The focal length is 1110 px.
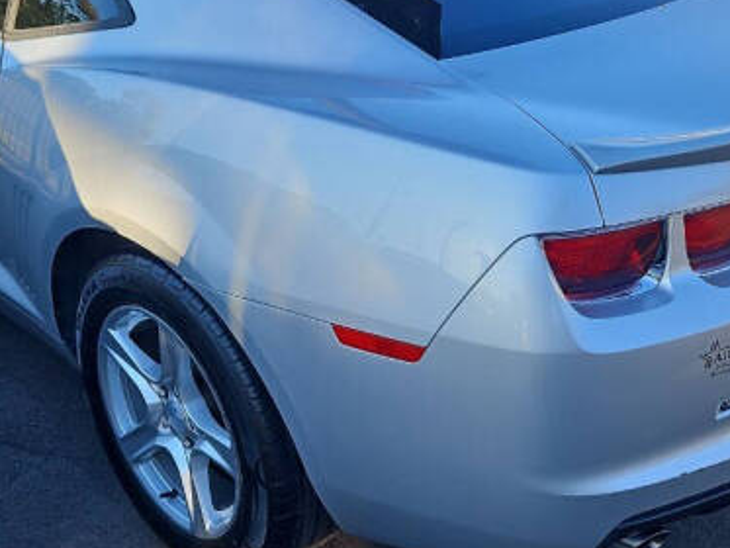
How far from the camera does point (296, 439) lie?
221 centimetres

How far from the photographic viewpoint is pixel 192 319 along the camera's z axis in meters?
2.31

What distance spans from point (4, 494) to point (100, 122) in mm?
1105

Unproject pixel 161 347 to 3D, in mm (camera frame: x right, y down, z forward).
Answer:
(-472, 169, 2566)

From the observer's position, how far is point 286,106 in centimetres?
216

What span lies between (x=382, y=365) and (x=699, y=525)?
1.25 meters

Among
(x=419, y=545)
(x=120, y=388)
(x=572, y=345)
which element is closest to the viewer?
(x=572, y=345)

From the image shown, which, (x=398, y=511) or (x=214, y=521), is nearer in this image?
(x=398, y=511)

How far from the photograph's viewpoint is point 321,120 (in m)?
2.10

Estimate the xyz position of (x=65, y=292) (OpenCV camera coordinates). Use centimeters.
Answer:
(-78, 5, 287)

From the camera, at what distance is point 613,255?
1869mm

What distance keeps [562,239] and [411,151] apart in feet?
1.05

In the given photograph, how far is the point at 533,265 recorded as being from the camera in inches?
72.0

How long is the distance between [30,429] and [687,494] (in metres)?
1.96

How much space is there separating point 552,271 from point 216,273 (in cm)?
71

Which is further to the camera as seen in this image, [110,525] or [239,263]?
[110,525]

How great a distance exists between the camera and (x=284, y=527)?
2.36 metres

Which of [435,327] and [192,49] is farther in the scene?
[192,49]

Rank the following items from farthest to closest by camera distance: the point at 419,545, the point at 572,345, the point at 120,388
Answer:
the point at 120,388 → the point at 419,545 → the point at 572,345

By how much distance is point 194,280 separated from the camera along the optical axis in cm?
226

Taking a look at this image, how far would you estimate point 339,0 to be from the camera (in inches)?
91.1

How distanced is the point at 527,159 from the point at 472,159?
0.31ft

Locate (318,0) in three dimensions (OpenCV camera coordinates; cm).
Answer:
(-10, -58, 232)
